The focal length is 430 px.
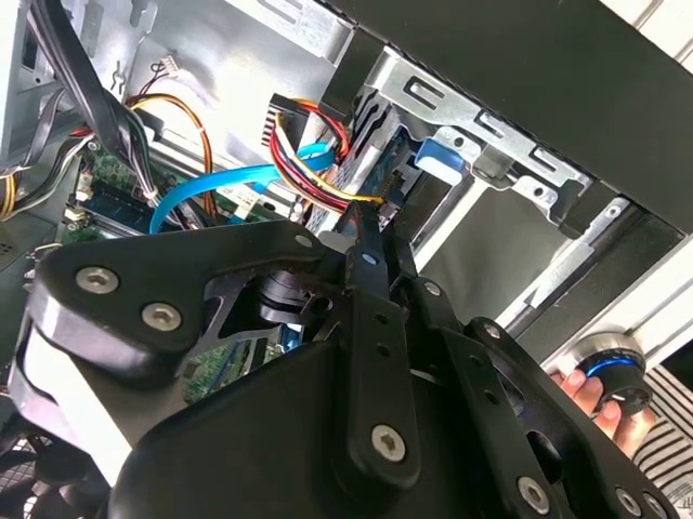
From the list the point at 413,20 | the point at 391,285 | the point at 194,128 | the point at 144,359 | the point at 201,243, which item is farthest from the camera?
the point at 194,128

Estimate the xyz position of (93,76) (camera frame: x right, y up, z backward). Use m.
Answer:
(-0.099, 0.072, -0.169)

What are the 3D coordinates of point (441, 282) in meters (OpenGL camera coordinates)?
(0.064, -0.017, -0.284)

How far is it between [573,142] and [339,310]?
3.55 inches

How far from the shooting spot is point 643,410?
15.27 inches

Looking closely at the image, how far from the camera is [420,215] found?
0.166 meters

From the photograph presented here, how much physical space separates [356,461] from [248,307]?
57 mm

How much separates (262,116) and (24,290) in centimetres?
22.8

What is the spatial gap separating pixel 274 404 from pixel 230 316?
0.041 meters

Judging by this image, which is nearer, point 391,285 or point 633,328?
point 391,285

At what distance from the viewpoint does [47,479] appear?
319 millimetres

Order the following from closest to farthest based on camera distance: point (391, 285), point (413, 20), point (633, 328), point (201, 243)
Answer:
point (201, 243), point (413, 20), point (391, 285), point (633, 328)

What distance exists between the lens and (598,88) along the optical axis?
121mm

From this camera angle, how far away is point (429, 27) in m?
0.113

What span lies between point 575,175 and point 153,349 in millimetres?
135

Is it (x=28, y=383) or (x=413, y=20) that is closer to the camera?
(x=28, y=383)

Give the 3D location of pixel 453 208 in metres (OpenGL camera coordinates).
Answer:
(0.041, 0.019, -0.163)

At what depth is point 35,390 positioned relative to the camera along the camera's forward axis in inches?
2.94

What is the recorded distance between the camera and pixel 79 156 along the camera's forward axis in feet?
0.970

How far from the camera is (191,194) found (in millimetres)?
194

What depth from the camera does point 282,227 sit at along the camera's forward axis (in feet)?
0.370

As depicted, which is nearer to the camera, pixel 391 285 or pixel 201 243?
pixel 201 243

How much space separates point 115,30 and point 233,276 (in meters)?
0.197
